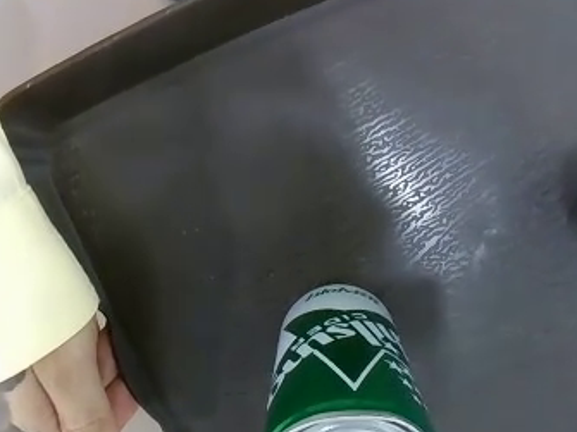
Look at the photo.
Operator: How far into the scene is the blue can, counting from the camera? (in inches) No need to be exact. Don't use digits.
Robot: Blue can not found.
Operator: Quick sanity check: the surface at (198, 267) more than 5 inches out from the camera?
Robot: Yes.
Operator: Where in the image can you see a green can?
Robot: (348, 431)
